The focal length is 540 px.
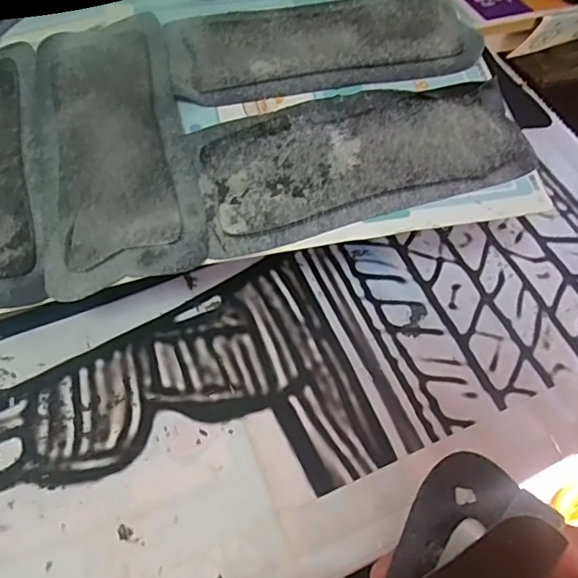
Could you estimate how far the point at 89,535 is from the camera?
28.1 centimetres

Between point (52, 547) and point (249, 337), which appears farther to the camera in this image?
point (249, 337)

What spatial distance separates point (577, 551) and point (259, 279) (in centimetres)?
24.1

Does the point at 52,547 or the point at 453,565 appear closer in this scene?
the point at 453,565

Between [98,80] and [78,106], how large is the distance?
0.025 metres

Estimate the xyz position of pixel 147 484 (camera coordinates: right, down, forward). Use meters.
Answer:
(-0.077, 0.106, 0.297)

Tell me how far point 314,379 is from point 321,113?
0.176m

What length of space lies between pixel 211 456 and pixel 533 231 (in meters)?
0.309

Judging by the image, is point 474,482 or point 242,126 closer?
point 474,482

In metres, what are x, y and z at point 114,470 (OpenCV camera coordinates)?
(-0.095, 0.099, 0.299)

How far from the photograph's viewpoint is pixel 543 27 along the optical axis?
674 mm

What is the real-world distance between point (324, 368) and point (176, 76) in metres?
0.230

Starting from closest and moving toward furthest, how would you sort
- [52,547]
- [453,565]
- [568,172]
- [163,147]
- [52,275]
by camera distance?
1. [453,565]
2. [52,547]
3. [52,275]
4. [163,147]
5. [568,172]

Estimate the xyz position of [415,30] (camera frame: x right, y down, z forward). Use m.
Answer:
(0.096, -0.198, 0.403)

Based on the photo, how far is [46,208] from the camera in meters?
0.340

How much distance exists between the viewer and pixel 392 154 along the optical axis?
0.341 m

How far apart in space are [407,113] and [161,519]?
29.2cm

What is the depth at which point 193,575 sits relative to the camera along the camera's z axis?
0.905 ft

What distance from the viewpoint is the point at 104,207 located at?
329mm

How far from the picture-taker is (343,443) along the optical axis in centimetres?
32.0

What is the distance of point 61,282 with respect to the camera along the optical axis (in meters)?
0.311

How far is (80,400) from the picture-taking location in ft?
1.046

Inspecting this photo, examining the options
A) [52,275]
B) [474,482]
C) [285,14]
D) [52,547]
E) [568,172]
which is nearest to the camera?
[474,482]
